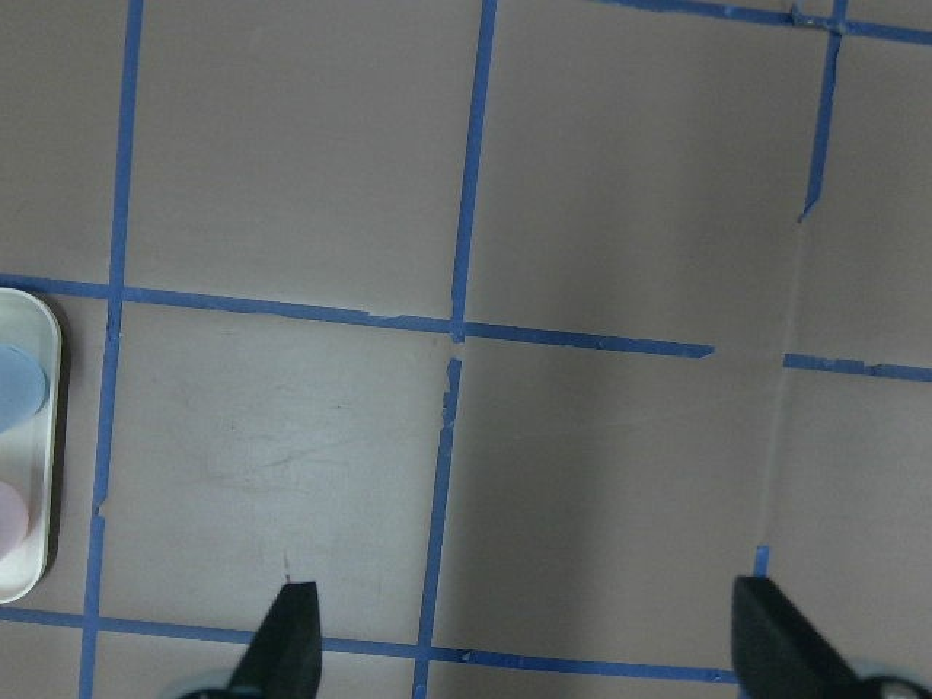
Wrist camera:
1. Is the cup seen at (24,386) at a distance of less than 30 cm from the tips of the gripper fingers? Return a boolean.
false
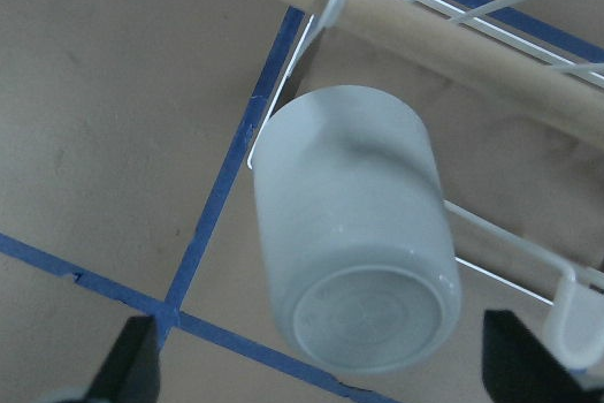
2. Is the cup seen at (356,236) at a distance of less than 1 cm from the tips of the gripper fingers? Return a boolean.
false
